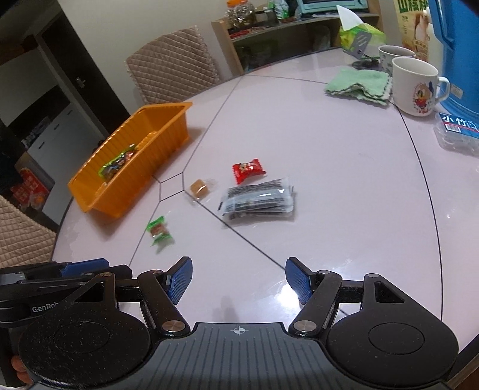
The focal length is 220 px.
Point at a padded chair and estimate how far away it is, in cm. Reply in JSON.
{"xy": [173, 69], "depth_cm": 98.6}
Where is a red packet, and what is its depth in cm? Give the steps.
Position in the image: (248, 169)
Edges: (233, 175), (261, 164)
Size in the image = √((261 − 233)² + (175 − 164)²) = 30 px
Real size ≈ 4.0 cm
Distance from the camera = focal length × real size ÷ size in the image = 220 × 4.0 ÷ 30 = 29.3 cm
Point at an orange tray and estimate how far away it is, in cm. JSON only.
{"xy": [167, 141], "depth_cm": 38.8}
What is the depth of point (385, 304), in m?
0.060
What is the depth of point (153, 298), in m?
0.072
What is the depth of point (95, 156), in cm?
43.9
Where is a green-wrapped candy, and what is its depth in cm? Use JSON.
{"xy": [159, 231], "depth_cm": 28.5}
